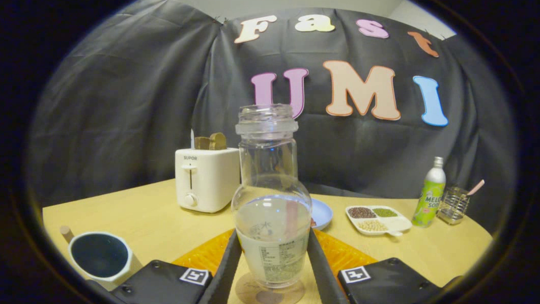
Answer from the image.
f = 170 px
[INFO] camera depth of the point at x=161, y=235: 236 mm
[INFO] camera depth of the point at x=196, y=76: 894 mm
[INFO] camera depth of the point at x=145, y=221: 267 mm
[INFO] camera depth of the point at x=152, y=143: 694 mm
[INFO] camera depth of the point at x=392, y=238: 227 mm
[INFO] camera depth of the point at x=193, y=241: 240 mm
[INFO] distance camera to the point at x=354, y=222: 304 mm
